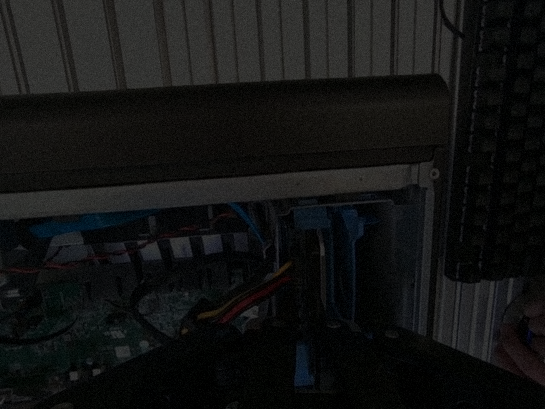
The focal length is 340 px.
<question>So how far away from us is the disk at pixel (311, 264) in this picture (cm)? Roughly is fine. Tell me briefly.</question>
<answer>Roughly 17 cm from the viewpoint.</answer>
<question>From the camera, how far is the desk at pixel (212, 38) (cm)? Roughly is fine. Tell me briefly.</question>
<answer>29 cm.</answer>
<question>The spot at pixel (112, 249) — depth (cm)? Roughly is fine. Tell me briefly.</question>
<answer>Close to 22 cm.</answer>
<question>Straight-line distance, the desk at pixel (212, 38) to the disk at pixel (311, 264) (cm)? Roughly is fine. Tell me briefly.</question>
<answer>approx 22 cm</answer>
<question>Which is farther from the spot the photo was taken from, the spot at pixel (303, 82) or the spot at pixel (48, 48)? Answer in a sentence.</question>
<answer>The spot at pixel (48, 48) is further.</answer>
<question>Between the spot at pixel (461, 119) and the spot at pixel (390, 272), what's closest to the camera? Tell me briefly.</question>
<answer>The spot at pixel (390, 272).</answer>
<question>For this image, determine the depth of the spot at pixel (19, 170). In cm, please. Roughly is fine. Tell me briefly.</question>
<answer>Maybe 13 cm.</answer>
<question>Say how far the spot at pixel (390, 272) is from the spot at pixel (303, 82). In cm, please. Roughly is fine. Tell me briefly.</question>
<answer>Around 13 cm, point to point.</answer>
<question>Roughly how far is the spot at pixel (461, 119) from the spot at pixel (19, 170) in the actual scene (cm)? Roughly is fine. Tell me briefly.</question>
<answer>Roughly 33 cm.</answer>
